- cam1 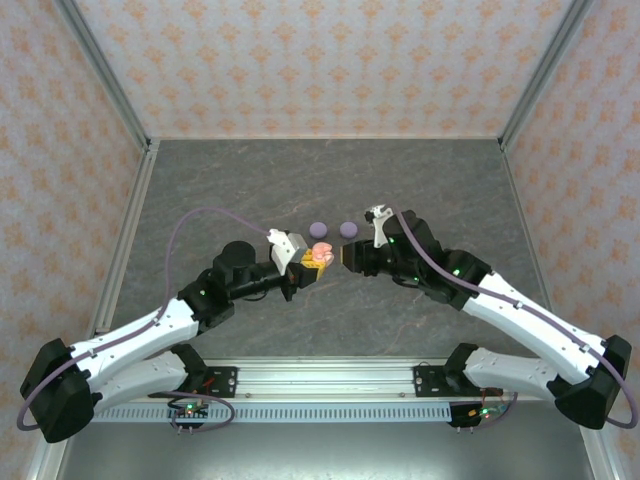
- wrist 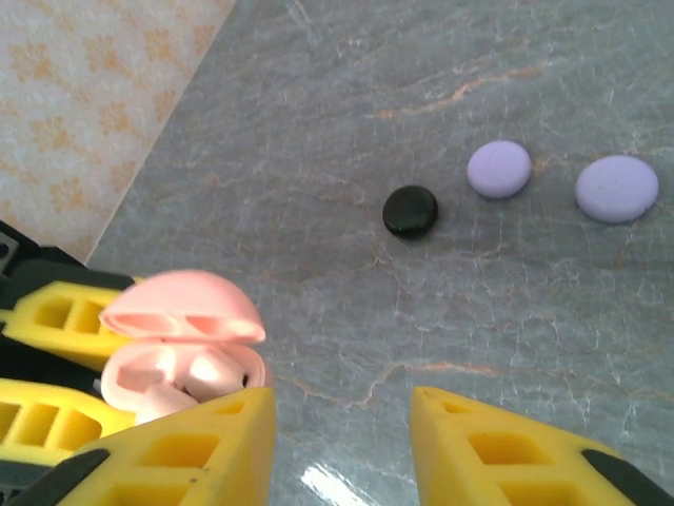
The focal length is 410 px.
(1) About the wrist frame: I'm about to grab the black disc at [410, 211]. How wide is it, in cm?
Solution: It's about 4.9 cm across.
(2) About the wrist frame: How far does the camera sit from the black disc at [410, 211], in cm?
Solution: About 35.2 cm.
